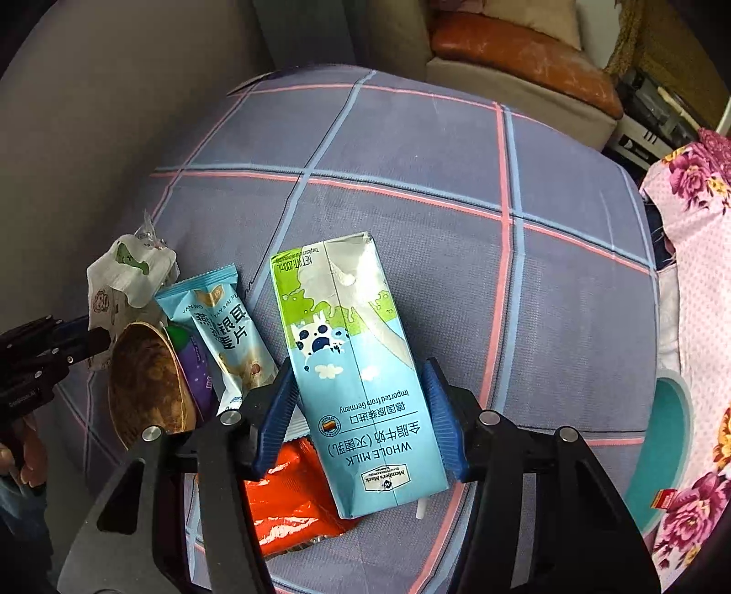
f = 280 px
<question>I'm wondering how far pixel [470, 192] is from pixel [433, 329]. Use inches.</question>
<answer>4.5in</answer>
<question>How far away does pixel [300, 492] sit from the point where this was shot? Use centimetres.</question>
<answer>11.2cm</answer>
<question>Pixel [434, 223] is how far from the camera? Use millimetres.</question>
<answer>193mm</answer>
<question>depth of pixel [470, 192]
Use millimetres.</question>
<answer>200mm</answer>
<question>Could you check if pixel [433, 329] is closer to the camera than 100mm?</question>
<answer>no</answer>
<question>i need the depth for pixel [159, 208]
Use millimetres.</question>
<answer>240mm</answer>
